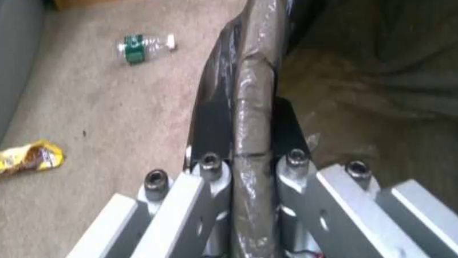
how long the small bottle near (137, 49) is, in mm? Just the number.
173
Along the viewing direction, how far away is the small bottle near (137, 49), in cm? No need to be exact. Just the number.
83
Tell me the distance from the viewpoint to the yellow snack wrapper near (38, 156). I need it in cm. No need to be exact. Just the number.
66
